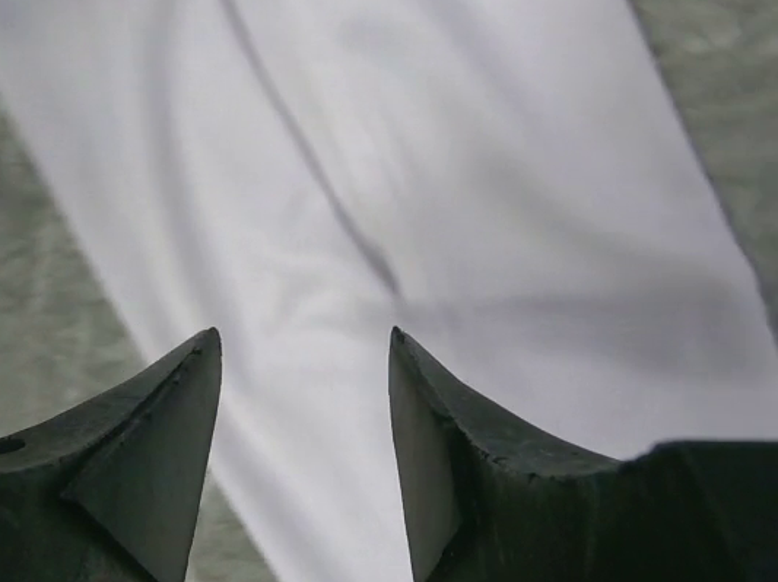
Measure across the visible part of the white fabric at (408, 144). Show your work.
Actual size ≈ 22.1 cm
Endpoints: (115, 305), (634, 22)
Apparent size = √((634 − 115)² + (305 − 22)²) = 591 px
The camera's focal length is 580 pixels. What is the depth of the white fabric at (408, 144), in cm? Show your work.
Distance = focal length × actual size / apparent size = 580 × 22.1 / 591 = 21.7 cm
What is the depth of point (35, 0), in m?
0.231
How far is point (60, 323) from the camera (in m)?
0.263
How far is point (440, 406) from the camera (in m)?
0.094
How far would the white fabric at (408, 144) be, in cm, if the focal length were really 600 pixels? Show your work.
Distance = focal length × actual size / apparent size = 600 × 22.1 / 591 = 22.4 cm
